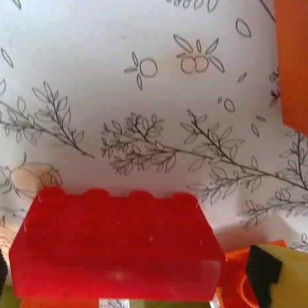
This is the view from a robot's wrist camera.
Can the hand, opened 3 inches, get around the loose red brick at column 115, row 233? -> yes
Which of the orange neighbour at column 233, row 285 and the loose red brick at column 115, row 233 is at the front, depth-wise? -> The loose red brick sits closer.
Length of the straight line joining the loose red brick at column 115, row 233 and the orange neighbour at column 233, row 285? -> 58 millimetres
